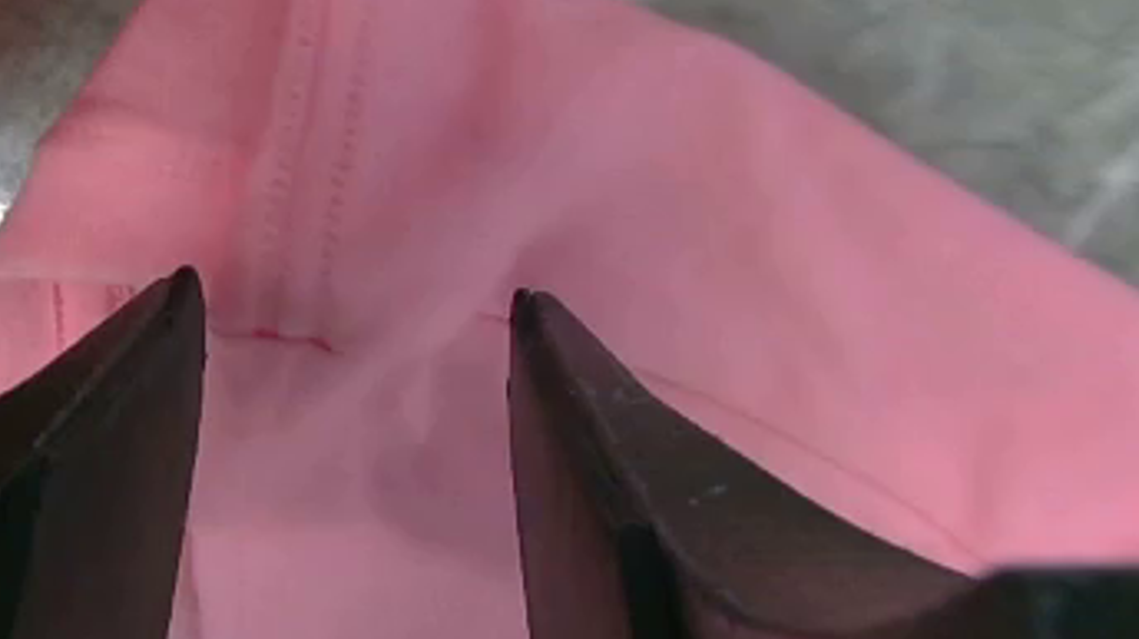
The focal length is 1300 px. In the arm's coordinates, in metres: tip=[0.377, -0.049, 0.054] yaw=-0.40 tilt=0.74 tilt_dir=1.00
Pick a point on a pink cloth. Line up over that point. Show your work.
Pink cloth: at (362, 117)
Going straight down, the gripper lands at: (332, 260)
Error right in the image: about 0.004 m
Error up in the image: about 0.019 m
Image right, in the arm's axes = (cos(yaw), sin(yaw)) = (cos(-0.40), sin(-0.40)) = (0.921, -0.389)
Image up, in the arm's axes = (-sin(yaw), cos(yaw)) = (0.389, 0.921)
Move = error right * image right + error up * image up = 0.004 * (0.921, -0.389) + 0.019 * (0.389, 0.921) = (0.011, 0.016) m
Goal = tip + move = (0.377, -0.049) + (0.011, 0.016) = (0.388, -0.033) m
Length of the move = sqrt(0.011^2 + 0.016^2) = 0.019 m
Lined up before moving (within 0.02 m)? 0.019 < 0.02, so yes
